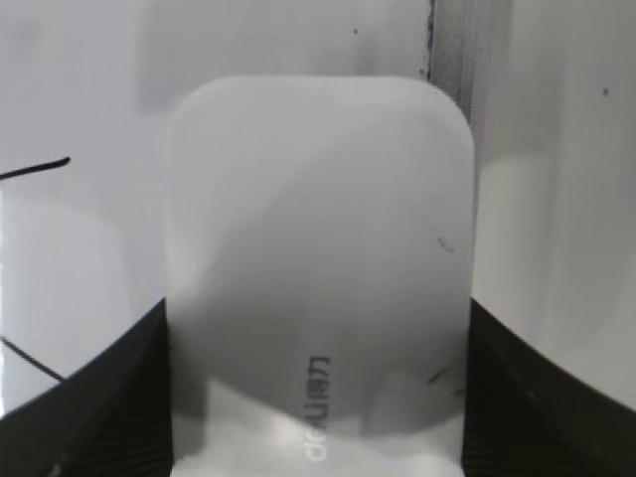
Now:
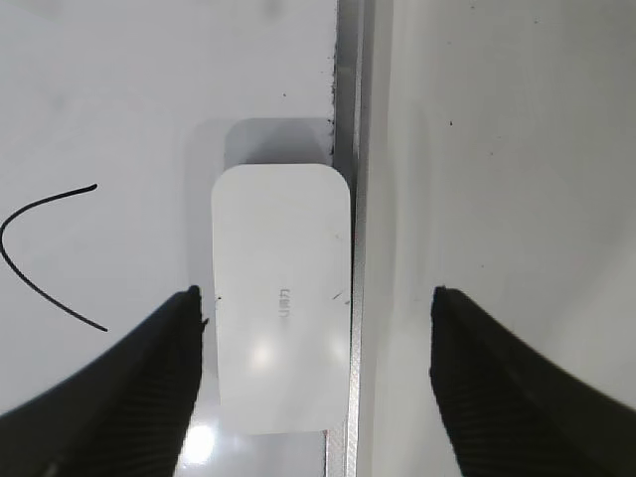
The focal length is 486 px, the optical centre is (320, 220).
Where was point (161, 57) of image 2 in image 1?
out of view
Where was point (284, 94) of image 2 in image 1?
[355, 34]
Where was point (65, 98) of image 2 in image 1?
[36, 33]
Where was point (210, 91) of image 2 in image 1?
[244, 27]
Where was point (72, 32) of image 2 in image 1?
out of view
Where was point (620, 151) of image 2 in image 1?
out of view
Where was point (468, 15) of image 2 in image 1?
out of view
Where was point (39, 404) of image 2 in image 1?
on the gripper
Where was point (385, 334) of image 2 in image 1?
hidden
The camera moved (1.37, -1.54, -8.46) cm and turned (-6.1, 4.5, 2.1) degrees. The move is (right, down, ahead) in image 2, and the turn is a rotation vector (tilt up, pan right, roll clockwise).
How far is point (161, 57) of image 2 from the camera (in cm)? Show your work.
Same point in image 1: out of view, so can't triangulate
Depth ≈ 22.4 cm
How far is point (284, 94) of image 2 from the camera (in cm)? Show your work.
Same point in image 1: (355, 34)
Lens distortion: small
With the camera's turn undone = (355, 34) rotated by (6.1, -4.5, -2.1) degrees = (309, -28)
Parallax in y = -28 − 94 = -122 px
Pixels from centre = -28 − 220 = -248 px
Depth = (focal length × move down − pixels from centre × move ahead) / parallax = (486 × (-1.54) − (-248) × (-8.46)) / (-122) = (-748.44 − 2098.08) / (-122) = -2846.52 / (-122) = 23.3 cm
